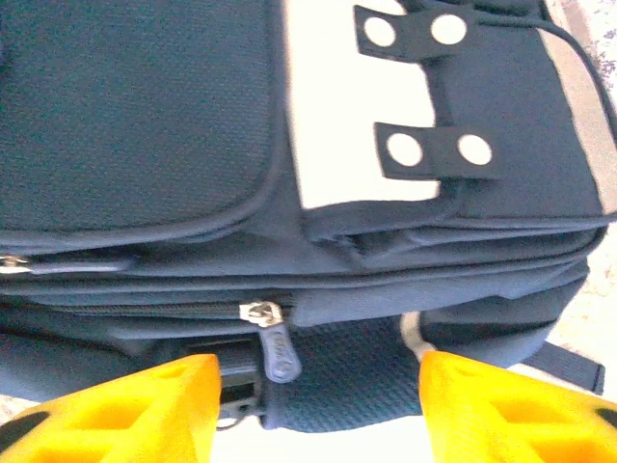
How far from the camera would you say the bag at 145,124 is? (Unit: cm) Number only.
12.8
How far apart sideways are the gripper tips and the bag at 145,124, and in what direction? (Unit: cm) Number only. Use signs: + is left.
5.9
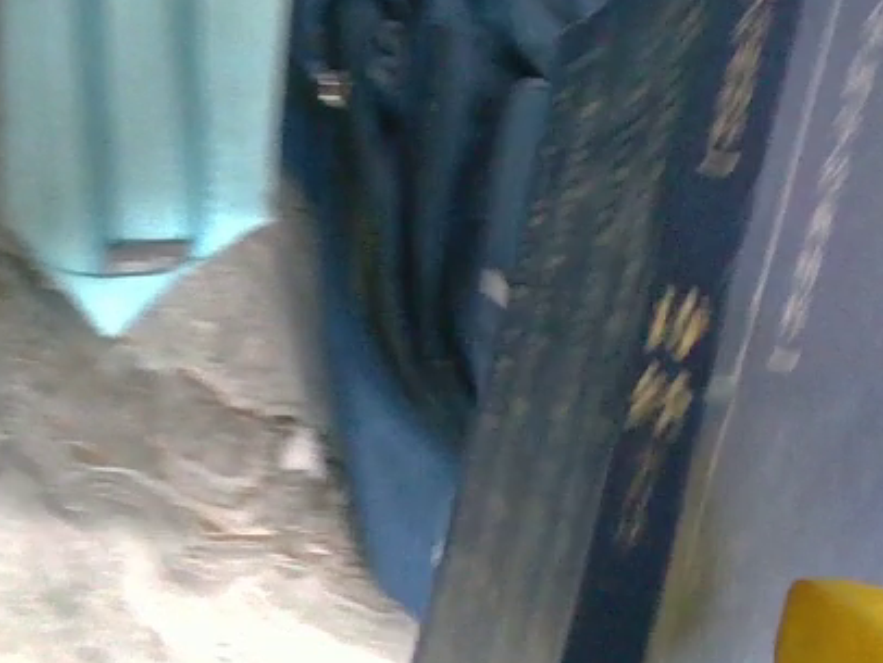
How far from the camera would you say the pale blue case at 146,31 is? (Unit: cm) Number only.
22.2
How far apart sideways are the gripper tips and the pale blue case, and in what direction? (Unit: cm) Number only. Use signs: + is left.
6.0
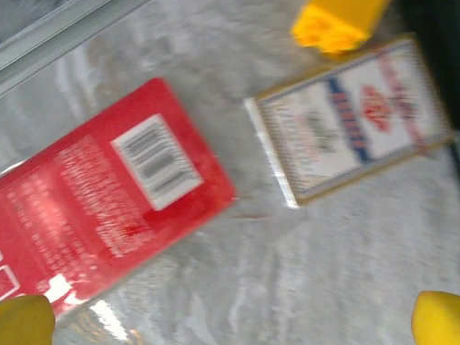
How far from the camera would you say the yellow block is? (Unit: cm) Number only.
16.4
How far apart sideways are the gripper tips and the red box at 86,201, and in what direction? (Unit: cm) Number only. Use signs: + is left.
7.2
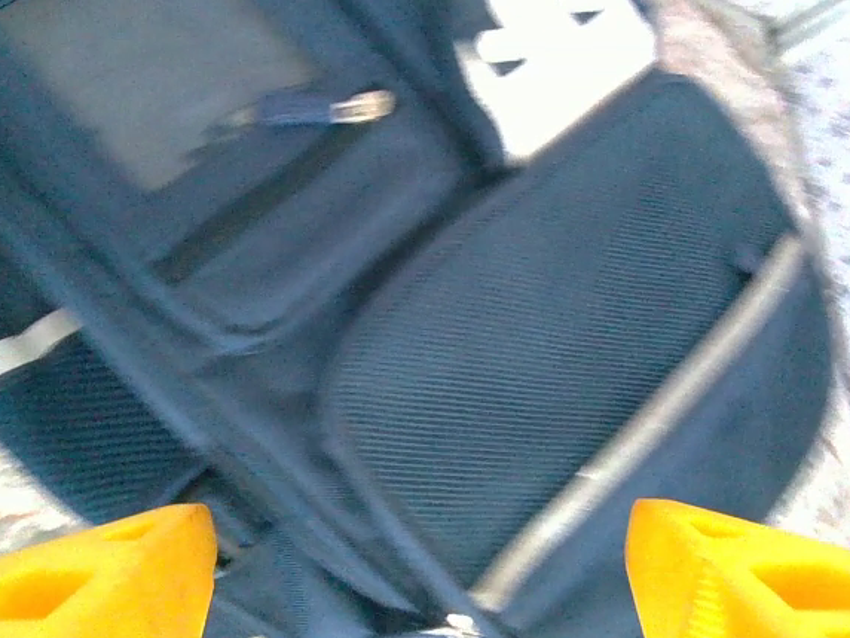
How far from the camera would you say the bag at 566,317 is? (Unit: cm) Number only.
22.3
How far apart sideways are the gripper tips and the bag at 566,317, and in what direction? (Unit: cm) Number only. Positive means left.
-5.7
